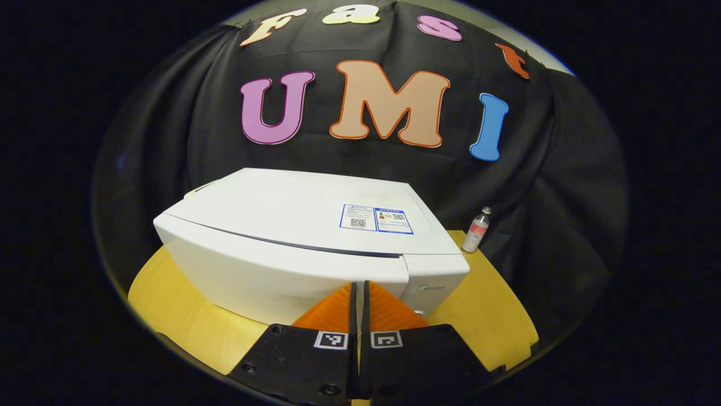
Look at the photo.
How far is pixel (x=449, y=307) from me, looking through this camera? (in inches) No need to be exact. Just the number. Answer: 12
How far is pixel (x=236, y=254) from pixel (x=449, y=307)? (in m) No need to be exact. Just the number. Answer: 0.41
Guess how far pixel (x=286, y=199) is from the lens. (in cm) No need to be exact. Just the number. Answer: 22
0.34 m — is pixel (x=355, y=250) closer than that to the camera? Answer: Yes
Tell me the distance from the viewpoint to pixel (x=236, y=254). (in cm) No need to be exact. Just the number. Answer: 12
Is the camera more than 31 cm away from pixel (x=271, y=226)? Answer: No
